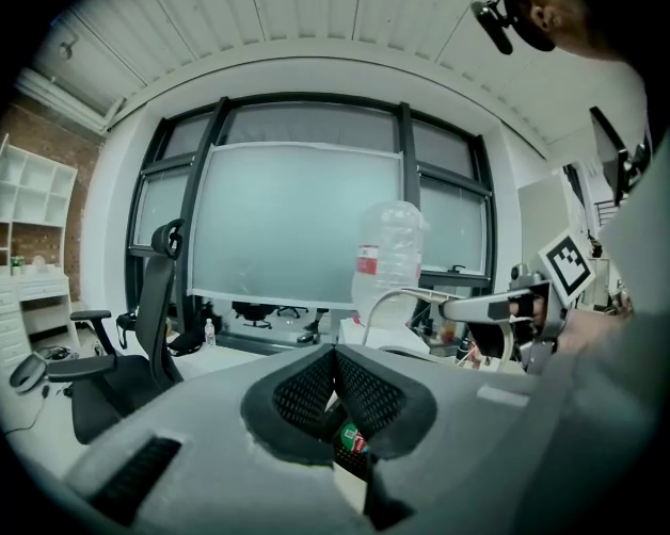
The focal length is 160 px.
Please report the distance between the lens and point (476, 286). Answer in inches. 42.8 inches.
Check whether the distance from the camera to point (440, 288) exceeds 80 inches. No.
What distance is point (465, 189) from the camera at, in inches? 41.7 inches.
How far off is point (476, 219) from whoever took this picture, in inches? 43.5 inches.
Checking: how far is point (339, 268) from my camera right now, in inches? 44.2 inches.
